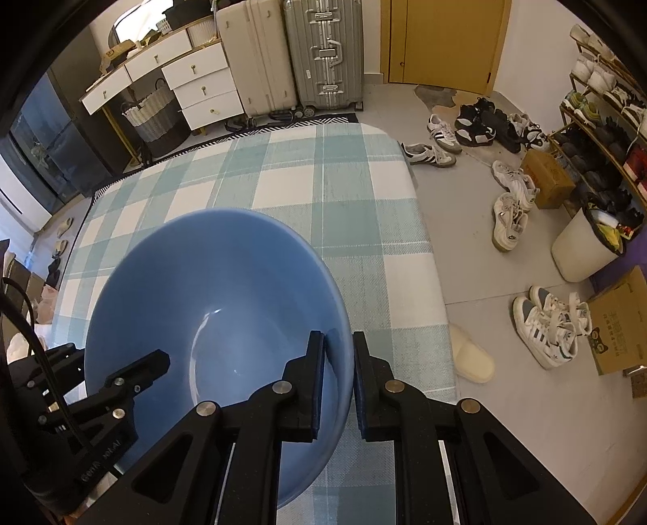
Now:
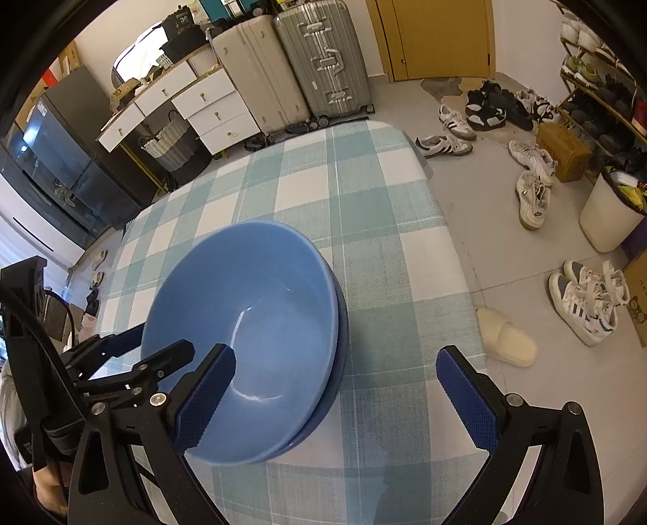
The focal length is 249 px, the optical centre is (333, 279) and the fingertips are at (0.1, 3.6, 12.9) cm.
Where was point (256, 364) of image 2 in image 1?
[222, 383]
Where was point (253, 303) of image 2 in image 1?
[222, 305]
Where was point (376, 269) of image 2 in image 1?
[355, 290]
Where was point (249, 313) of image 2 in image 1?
[215, 317]
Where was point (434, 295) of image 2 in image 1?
[413, 324]
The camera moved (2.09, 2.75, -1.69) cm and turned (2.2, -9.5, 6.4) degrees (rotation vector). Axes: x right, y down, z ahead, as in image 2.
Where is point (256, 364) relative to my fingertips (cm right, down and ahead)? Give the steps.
Same point in image 1: (222, 383)
Lens distortion: too large to triangulate
Depth by eye ≈ 21.9 cm
Right of the camera ≈ -7.4 cm
Down from the camera ≈ 8.1 cm
Offset = (right, down, depth) − fingertips = (-7.4, 8.1, 21.9) − (0.1, 3.6, 12.9) = (-7.5, 4.5, 9.0) cm
Would the fingertips close on that exact spot? no
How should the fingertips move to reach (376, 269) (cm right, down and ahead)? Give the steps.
Same point in image 1: (355, 290)
Lens distortion: small
Without the rotation = (355, 290) rotated by (-2.2, 9.5, -6.4) degrees = (399, 295)
Parallax in y = 295 − 269 = 26 px
Pixels from centre = 295 − 279 = 16 px
Depth = (focal length × move down − pixels from centre × move ahead) ÷ parallax = (249 × 2.75 − 16 × (-1.69)) ÷ 26 = (684.75 − (-27.04)) ÷ 26 = 711.79 ÷ 26 = 27.4 cm
Right of the camera = (x − centre x) × depth ÷ focal length = (376 − 333) × 27.4 ÷ 249 = 4.7 cm
Down from the camera = (y − centre y) × depth ÷ focal length = (269 − 279) × 27.4 ÷ 249 = -1.1 cm
Offset = (right, down, depth) − fingertips = (4.7, -1.1, 27.4) − (0.1, 3.6, 12.9) = (4.6, -4.7, 14.5) cm
Would the fingertips close on that exact spot? no
